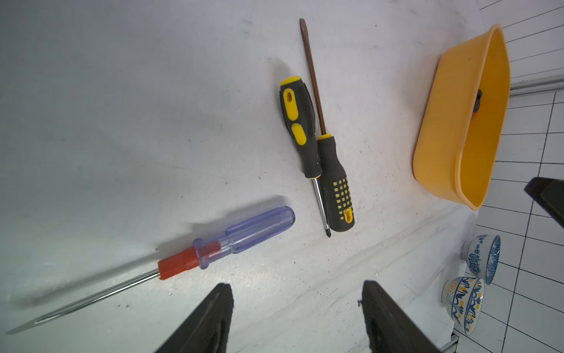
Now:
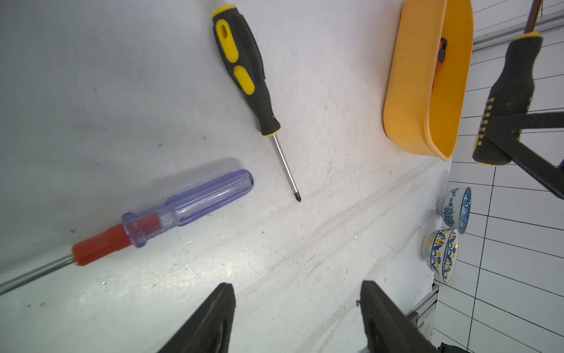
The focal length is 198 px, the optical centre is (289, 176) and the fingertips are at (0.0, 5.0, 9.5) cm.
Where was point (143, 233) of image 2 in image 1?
[208, 257]
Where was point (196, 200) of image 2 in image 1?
[249, 232]
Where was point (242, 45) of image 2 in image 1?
[302, 108]
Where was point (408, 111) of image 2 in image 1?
[439, 158]
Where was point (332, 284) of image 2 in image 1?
[350, 319]
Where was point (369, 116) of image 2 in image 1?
[399, 159]
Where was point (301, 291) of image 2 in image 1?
[321, 323]
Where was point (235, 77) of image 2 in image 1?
[292, 131]
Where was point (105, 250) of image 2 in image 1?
[180, 268]
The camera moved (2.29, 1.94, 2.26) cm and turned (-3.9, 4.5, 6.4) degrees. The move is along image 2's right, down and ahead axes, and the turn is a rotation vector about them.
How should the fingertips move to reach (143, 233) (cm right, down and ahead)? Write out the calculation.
Same point in image 1: (208, 257)
Lens distortion: small
With the camera's turn undone = (208, 257) rotated by (3.9, -4.5, -6.4) degrees = (201, 253)
Parallax in x = 201 − 143 = 58 px
Pixels from centre = 201 − 289 = -88 px
Depth = (focal length × move right − pixels from centre × move ahead) ÷ parallax = (198 × 2.29 − (-88) × 2.26) ÷ 58 = (453.42 − (-198.88)) ÷ 58 = 652.3 ÷ 58 = 11.2 cm
Right of the camera ≈ -8.3 cm
Down from the camera ≈ 3.0 cm
Offset = (right, down, depth) − fingertips = (-8.3, 3.0, 11.2) − (0.0, 5.0, 9.5) = (-8.3, -2.0, 1.7) cm
Would the fingertips close on that exact spot? no
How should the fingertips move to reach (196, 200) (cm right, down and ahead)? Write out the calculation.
Same point in image 1: (249, 232)
Lens distortion: small
With the camera's turn undone = (249, 232) rotated by (3.9, -4.5, -6.4) degrees = (239, 224)
Parallax in x = 239 − 196 = 43 px
Pixels from centre = 239 − 289 = -50 px
Depth = (focal length × move right − pixels from centre × move ahead) ÷ parallax = (198 × 2.29 − (-50) × 2.26) ÷ 43 = (453.42 − (-113)) ÷ 43 = 566.42 ÷ 43 = 13.2 cm
Right of the camera = (x − centre x) × depth ÷ focal length = (196 − 289) × 13.2 ÷ 198 = -6.2 cm
Down from the camera = (y − centre y) × depth ÷ focal length = (200 − 176) × 13.2 ÷ 198 = 1.6 cm
Offset = (right, down, depth) − fingertips = (-6.2, 1.6, 13.2) − (0.0, 5.0, 9.5) = (-6.2, -3.4, 3.7) cm
Would the fingertips close on that exact spot? no
